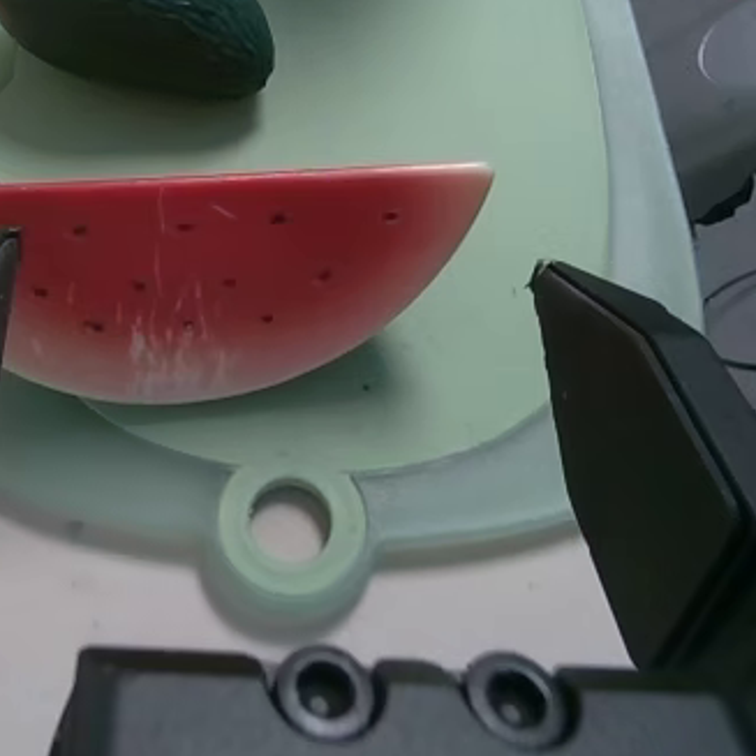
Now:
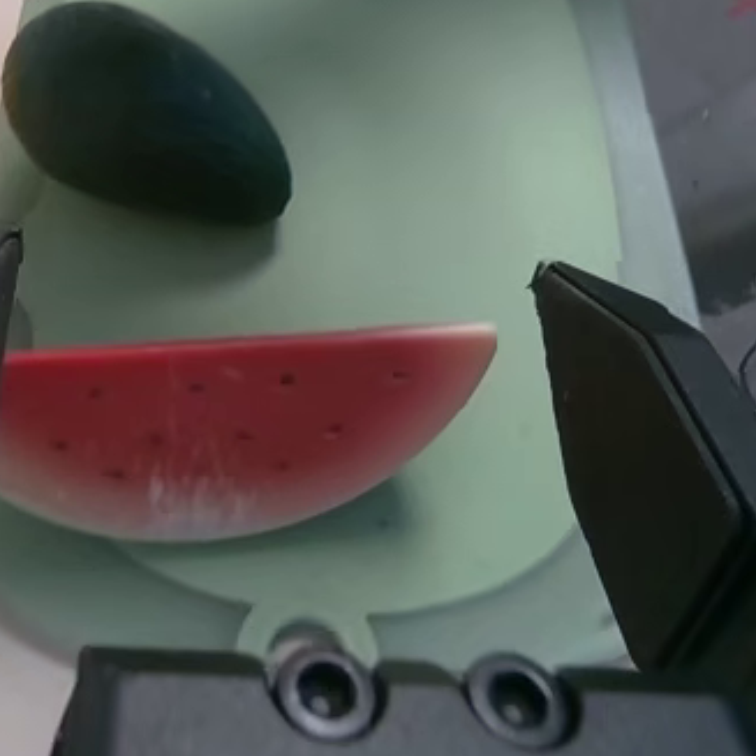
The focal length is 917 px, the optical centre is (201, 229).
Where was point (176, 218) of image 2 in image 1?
[155, 97]
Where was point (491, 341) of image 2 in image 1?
[485, 178]
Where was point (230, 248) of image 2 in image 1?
[211, 123]
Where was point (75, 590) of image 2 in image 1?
[52, 456]
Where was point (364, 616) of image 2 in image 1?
[347, 474]
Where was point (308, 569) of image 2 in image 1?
[291, 431]
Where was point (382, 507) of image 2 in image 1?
[366, 371]
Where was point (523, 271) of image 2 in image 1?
[505, 149]
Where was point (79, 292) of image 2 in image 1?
[55, 168]
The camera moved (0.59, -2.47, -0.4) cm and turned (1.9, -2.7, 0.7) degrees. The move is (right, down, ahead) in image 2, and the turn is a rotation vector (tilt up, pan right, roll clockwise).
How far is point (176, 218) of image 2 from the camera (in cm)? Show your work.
In image 1: (155, 97)
Lens distortion: small
With the camera's turn undone = (155, 97) rotated by (-1.9, 2.7, -0.7) degrees = (197, 128)
Shift in y = 128 − 218 = -90 px
Pixels from centre = 128 − 229 = -101 px
Depth = (focal length × move down − pixels from centre × move ahead) / shift = (917 × (-2.47) − (-101) × (-0.4)) / (-90) = (-2264.99 − 40.4) / (-90) = -2305.39 / (-90) = 25.6 cm
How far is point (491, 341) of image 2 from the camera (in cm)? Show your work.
In image 1: (485, 178)
Lens distortion: small
With the camera's turn undone = (485, 178) rotated by (-1.9, 2.7, -0.7) degrees = (532, 204)
Shift in y = 204 − 341 = -137 px
Pixels from centre = 204 − 229 = -25 px
Depth = (focal length × move down − pixels from centre × move ahead) / shift = (917 × (-2.47) − (-25) × (-0.4)) / (-137) = (-2264.99 − 10) / (-137) = -2274.99 / (-137) = 16.6 cm
